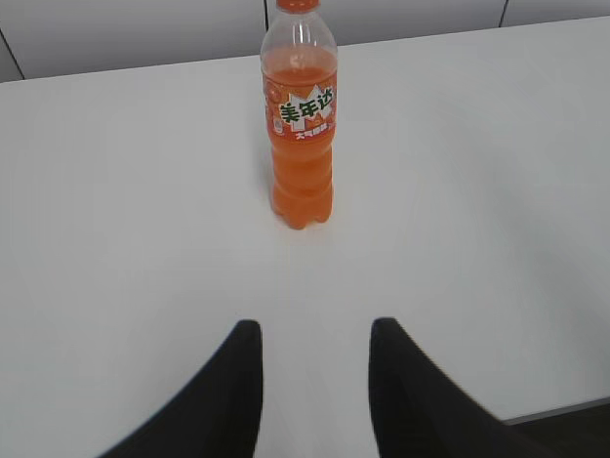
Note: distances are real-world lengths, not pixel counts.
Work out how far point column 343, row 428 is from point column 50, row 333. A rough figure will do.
approx. 25 cm
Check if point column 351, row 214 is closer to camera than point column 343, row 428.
no
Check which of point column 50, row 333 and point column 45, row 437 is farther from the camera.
point column 50, row 333
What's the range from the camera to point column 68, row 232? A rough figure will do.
approx. 47 cm
